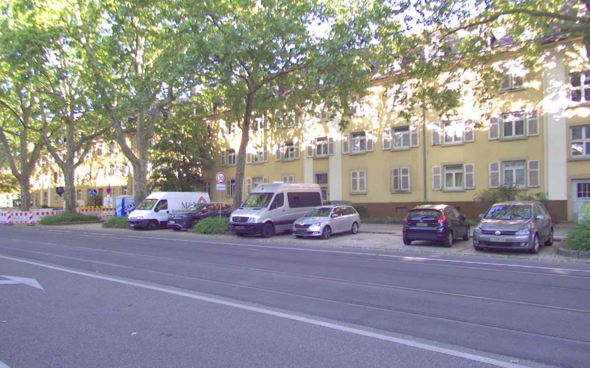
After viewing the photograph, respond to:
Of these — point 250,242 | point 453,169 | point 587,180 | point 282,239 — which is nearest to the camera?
point 250,242

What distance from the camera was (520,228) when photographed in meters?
12.1

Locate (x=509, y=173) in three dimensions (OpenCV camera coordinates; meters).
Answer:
(13.02, -0.62, 24.84)

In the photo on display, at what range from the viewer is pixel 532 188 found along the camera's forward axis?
23819 millimetres

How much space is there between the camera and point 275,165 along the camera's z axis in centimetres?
3534

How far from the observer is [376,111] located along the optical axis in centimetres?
2983

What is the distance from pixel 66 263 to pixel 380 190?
75.6ft

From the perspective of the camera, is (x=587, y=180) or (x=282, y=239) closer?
(x=282, y=239)

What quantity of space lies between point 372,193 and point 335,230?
12.4 meters

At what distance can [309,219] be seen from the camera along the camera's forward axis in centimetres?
1794

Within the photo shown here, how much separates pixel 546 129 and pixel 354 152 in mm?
12328

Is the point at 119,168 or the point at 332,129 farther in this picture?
the point at 119,168

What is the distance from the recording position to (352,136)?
31.2m

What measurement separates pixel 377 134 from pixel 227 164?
628 inches

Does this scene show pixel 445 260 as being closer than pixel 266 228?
Yes

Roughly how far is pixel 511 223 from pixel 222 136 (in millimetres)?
30751

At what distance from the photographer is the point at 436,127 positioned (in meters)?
27.2

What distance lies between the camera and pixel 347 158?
102 feet

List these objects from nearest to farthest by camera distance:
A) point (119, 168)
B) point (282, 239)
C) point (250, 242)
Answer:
point (250, 242) < point (282, 239) < point (119, 168)

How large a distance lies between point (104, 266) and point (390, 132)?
77.2ft

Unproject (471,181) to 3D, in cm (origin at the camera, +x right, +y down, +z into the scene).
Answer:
(1114, -16, 2575)

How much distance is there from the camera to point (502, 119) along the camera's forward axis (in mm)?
25049

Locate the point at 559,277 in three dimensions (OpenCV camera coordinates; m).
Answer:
(4.92, 1.70, 7.61)
